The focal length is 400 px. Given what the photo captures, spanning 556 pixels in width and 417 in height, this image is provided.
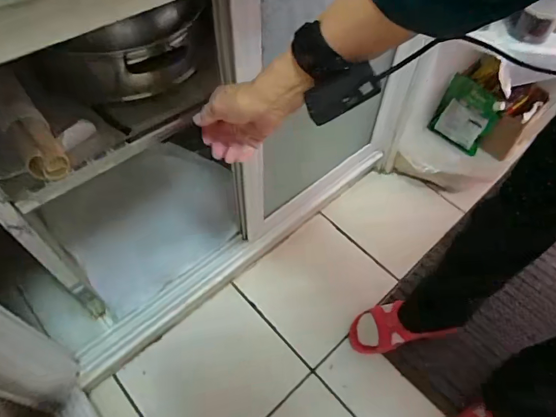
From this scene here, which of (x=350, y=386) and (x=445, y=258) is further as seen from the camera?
(x=445, y=258)

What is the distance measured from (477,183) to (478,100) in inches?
9.87

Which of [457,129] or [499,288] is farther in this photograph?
[457,129]

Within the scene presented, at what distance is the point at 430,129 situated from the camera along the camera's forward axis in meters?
1.110

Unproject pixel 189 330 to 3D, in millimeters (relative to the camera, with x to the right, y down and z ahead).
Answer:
(-197, 274, 903)

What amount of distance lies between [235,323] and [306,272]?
0.691 feet

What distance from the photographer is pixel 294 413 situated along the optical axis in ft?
2.653

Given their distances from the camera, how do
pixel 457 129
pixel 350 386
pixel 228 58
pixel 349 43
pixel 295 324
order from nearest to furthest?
pixel 349 43 < pixel 228 58 < pixel 350 386 < pixel 295 324 < pixel 457 129

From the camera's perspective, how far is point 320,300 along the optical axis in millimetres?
969

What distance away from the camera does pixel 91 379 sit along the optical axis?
77.0 cm

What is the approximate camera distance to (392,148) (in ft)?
3.618

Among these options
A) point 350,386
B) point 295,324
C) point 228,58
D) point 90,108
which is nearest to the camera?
point 228,58

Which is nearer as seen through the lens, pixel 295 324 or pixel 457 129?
pixel 295 324

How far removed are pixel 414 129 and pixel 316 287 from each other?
52.4 centimetres

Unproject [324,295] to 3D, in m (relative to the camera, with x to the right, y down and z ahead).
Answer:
(0.116, 0.214, 0.974)

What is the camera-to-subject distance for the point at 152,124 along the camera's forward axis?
63.1 centimetres

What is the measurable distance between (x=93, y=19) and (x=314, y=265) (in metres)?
0.780

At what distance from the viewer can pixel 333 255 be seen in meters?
1.011

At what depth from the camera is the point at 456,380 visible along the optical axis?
82.7 cm

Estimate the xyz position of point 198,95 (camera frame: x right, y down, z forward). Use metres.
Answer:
(-0.128, -0.184, 0.654)

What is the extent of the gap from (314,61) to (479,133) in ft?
2.779

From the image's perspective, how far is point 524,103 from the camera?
95.9cm

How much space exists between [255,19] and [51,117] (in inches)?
13.33
